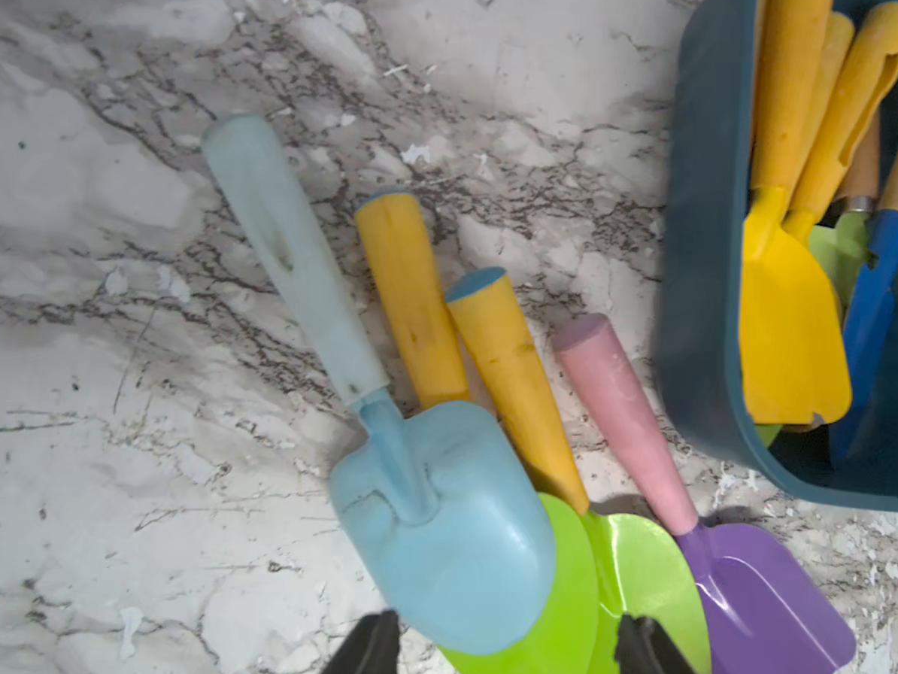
### To set a cup down right next to the dark teal storage box @ x=699, y=302, which side of the image should it go on, left or right?
A) right
B) left
A

### Should someone behind the camera, looking the same way, grab the dark teal storage box @ x=699, y=302 with their right or left hand if they want to reach across their body?
A) left
B) right
A

